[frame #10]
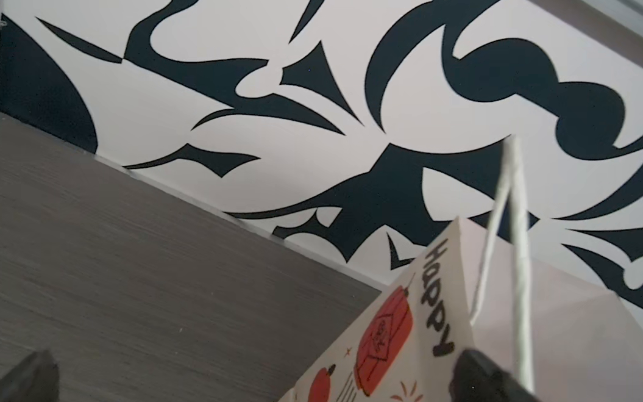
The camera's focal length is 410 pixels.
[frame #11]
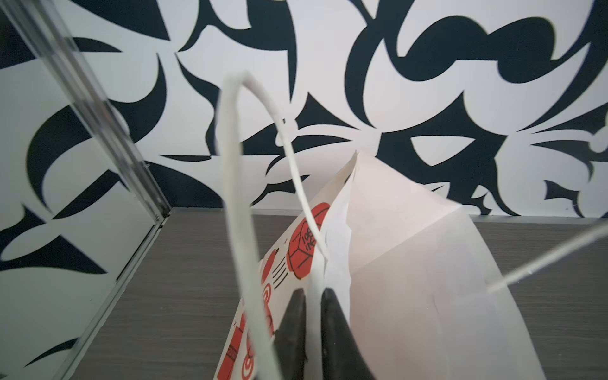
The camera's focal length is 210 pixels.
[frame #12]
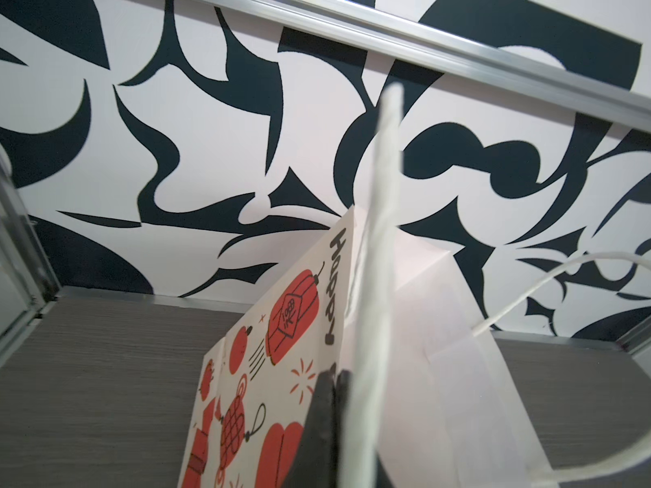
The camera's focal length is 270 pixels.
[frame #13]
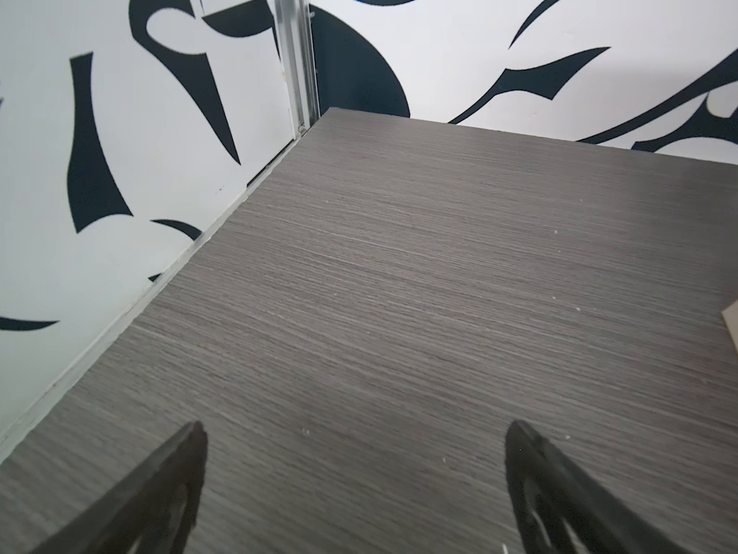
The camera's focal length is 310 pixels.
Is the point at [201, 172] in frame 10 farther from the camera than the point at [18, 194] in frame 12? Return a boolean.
true
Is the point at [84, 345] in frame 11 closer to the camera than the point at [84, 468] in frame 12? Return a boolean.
false
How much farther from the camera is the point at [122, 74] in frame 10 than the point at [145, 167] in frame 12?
3.6 inches
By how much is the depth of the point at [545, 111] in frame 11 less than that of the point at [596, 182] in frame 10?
8.3 inches
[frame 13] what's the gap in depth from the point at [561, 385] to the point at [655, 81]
5.8 inches
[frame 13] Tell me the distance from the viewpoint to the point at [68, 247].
8.6 inches
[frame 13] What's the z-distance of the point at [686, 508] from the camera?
5.9 inches
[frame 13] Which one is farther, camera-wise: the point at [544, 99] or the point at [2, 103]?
the point at [544, 99]
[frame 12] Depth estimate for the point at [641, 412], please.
19.5 inches
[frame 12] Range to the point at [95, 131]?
12.7 inches
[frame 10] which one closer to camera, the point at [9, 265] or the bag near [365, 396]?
the bag near [365, 396]
